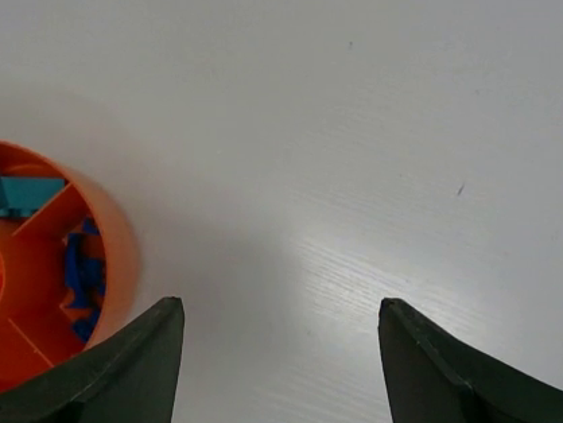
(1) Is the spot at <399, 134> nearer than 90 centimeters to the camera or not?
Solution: yes
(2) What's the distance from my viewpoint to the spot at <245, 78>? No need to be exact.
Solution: 39 centimeters
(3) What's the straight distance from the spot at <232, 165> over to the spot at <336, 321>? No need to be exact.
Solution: 13 centimeters
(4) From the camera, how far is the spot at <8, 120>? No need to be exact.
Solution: 38 centimeters
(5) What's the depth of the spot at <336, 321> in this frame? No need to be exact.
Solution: 38 centimeters
